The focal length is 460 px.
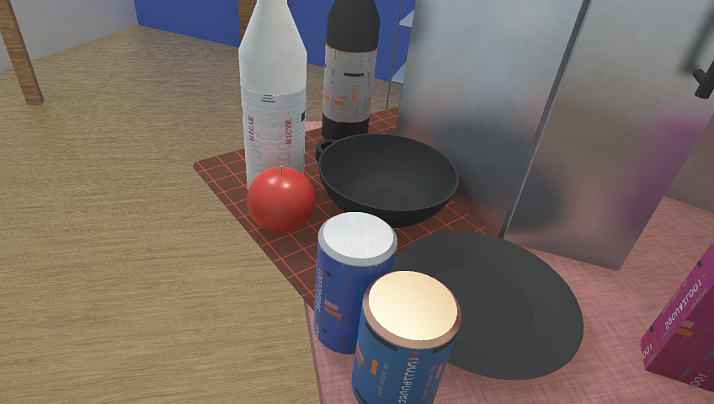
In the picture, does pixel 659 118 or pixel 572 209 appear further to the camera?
pixel 572 209

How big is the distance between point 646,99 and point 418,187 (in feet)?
0.932

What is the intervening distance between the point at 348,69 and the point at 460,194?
0.239m

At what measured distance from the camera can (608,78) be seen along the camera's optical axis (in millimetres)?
438

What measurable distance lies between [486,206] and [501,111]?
0.125 m

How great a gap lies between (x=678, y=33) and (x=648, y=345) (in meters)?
0.292

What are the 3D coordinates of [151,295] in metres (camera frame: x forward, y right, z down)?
(1.604, -0.713, 0.323)

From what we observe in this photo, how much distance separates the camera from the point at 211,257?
69.76 inches

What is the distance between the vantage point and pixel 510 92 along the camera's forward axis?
51.1 centimetres

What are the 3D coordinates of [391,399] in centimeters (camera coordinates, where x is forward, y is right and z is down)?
(35.6, 2.6, 15.2)

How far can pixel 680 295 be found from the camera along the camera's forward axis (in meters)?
0.418

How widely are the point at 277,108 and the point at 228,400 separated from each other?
108.6 cm

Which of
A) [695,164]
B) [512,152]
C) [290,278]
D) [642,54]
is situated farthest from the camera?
[695,164]

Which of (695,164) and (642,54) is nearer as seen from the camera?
(642,54)

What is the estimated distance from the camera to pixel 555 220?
1.766ft

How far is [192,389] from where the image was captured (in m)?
1.342

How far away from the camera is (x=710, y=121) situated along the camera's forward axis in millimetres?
622

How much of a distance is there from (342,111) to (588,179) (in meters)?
0.358

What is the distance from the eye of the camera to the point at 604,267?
0.553 meters

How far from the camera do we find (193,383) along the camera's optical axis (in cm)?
135.7

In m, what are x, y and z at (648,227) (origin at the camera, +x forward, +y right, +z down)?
(0.633, 0.401, 0.035)

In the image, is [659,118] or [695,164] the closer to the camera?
[659,118]

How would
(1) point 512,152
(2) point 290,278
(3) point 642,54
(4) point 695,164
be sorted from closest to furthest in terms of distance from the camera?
(3) point 642,54, (2) point 290,278, (1) point 512,152, (4) point 695,164
